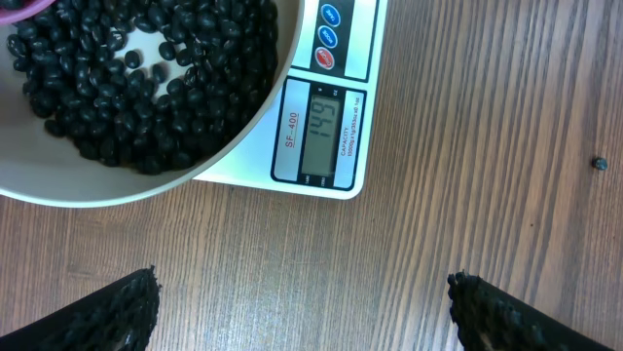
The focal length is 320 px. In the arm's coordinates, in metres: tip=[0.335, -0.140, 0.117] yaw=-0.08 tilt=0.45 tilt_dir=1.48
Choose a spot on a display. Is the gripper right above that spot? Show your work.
Display: at (318, 156)
Going straight down, the gripper lands at: (309, 224)
Error right in the image ≈ 0.005 m
Error up in the image ≈ 0.047 m
Image right, in the arm's axes = (cos(yaw), sin(yaw)) = (cos(-0.08), sin(-0.08)) = (0.997, -0.080)
Image up, in the arm's axes = (-sin(yaw), cos(yaw)) = (0.080, 0.997)
Move = error right × image right + error up × image up = 0.005 × (0.997, -0.080) + 0.047 × (0.080, 0.997) = (0.009, 0.046) m
New position = tip + move = (0.335, -0.140) + (0.009, 0.046) = (0.344, -0.094) m
Distance to move = √(0.009² + 0.046²) = 0.047 m
Lined up (within 0.02 m)? 0.047 ≥ 0.02, so no
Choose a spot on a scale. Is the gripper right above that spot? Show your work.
Scale: at (299, 155)
Going straight down, the gripper lands at: (309, 224)
Error right in the image ≈ -0.008 m
Error up in the image ≈ 0.047 m
Image right, in the arm's axes = (cos(yaw), sin(yaw)) = (cos(-0.08), sin(-0.08)) = (0.997, -0.080)
Image up, in the arm's axes = (-sin(yaw), cos(yaw)) = (0.080, 0.997)
Move = error right × image right + error up × image up = -0.008 × (0.997, -0.080) + 0.047 × (0.080, 0.997) = (-0.004, 0.047) m
New position = tip + move = (0.335, -0.140) + (-0.004, 0.047) = (0.331, -0.093) m
Distance to move = √((-0.004)² + 0.047²) = 0.047 m
Lined up (within 0.02 m)? 0.047 ≥ 0.02, so no
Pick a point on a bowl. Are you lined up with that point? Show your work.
Bowl: at (49, 176)
Going straight down, the gripper lands at: (309, 224)
Error right in the image ≈ -0.114 m
Error up in the image ≈ 0.032 m
Image right, in the arm's axes = (cos(yaw), sin(yaw)) = (cos(-0.08), sin(-0.08)) = (0.997, -0.080)
Image up, in the arm's axes = (-sin(yaw), cos(yaw)) = (0.080, 0.997)
Move = error right × image right + error up × image up = -0.114 × (0.997, -0.080) + 0.032 × (0.080, 0.997) = (-0.111, 0.041) m
New position = tip + move = (0.335, -0.140) + (-0.111, 0.041) = (0.224, -0.099) m
Distance to move = √((-0.111)² + 0.041²) = 0.118 m
Lined up (within 0.02 m)? 0.118 ≥ 0.02, so no
